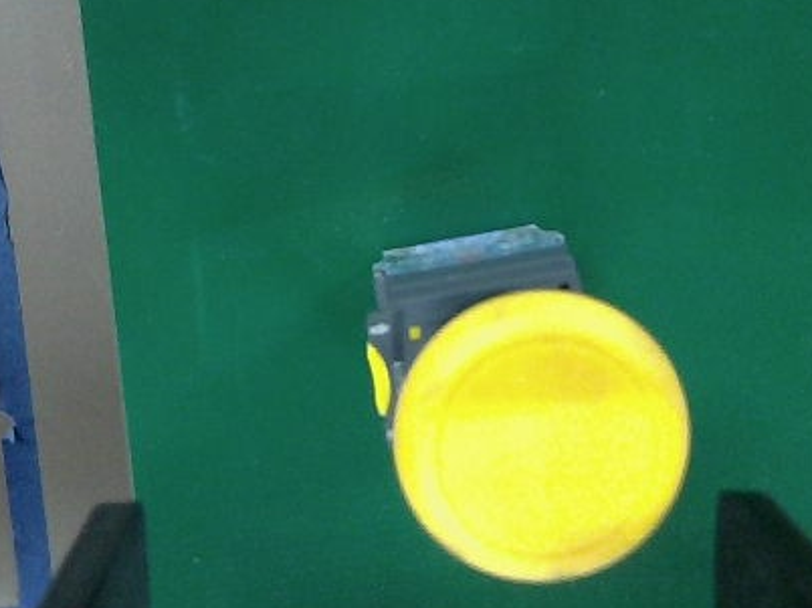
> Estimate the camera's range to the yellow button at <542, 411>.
134 millimetres, roughly.
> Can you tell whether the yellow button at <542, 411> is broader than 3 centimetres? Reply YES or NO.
YES
